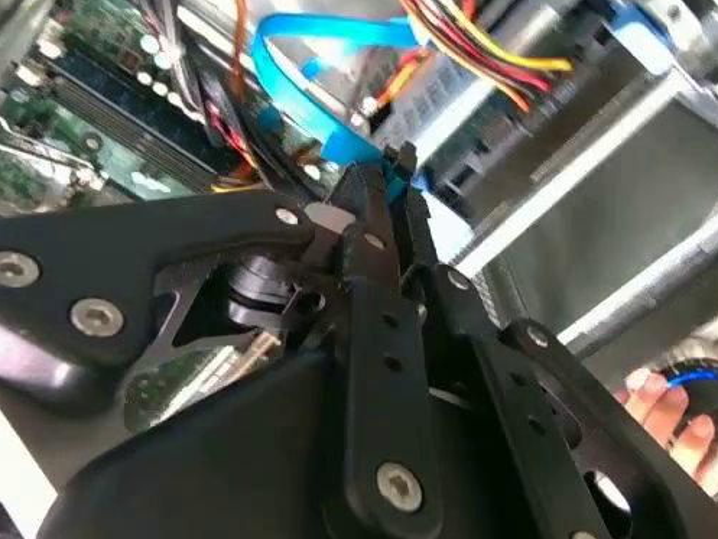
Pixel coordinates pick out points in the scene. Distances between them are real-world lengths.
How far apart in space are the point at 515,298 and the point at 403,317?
0.19m

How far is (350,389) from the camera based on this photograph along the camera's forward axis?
7.5 centimetres

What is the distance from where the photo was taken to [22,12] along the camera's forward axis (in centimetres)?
27.2

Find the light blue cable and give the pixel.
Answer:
(283, 85)

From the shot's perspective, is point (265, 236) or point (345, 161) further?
point (345, 161)

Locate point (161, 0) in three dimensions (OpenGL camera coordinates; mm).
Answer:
(-76, 103, -211)

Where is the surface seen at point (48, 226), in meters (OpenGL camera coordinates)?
(-0.043, 0.006, -0.077)

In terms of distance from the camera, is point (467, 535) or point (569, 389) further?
point (569, 389)

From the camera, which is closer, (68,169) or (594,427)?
(594,427)

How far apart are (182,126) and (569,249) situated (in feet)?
0.66

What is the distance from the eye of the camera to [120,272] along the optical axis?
7.7 centimetres

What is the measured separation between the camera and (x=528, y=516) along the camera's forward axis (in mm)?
72

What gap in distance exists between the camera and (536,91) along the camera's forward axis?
15.9cm

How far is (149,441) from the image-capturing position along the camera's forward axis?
0.06 metres

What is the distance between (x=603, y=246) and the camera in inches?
9.54

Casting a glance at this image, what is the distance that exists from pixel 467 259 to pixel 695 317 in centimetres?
7.4

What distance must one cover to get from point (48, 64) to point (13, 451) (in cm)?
26.4

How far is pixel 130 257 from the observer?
0.08 metres
